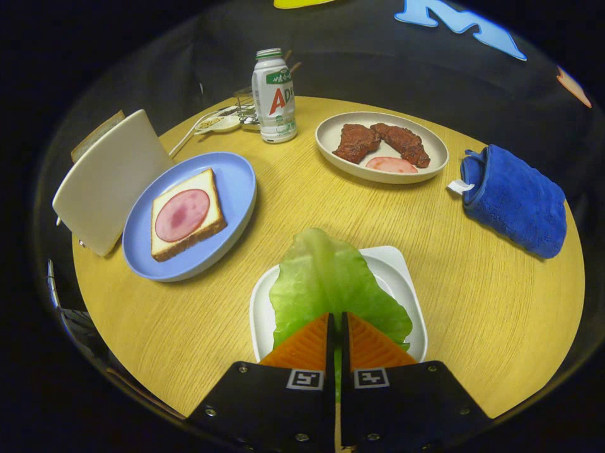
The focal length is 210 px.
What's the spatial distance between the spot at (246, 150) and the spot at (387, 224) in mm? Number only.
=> 268
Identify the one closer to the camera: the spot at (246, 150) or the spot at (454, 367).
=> spot at (454, 367)
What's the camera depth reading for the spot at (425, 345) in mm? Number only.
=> 121
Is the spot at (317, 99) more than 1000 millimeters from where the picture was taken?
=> no
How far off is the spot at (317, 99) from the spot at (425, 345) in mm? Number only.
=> 617
